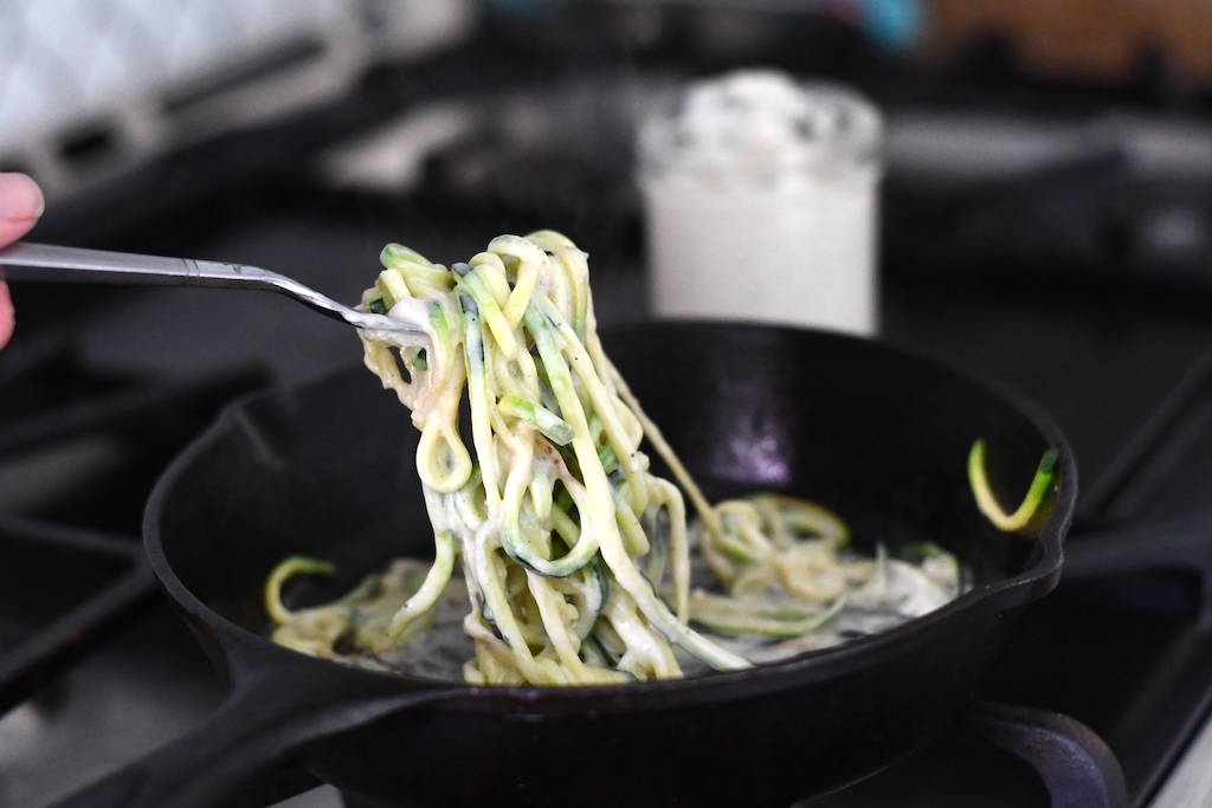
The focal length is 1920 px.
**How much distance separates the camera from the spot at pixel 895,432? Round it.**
Approximately 69 centimeters.

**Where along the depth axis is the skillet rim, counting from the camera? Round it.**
About 49 centimeters from the camera.

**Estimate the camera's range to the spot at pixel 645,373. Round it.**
It's about 71 centimeters away.

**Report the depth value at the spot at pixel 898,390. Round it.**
It's 68 centimeters away.

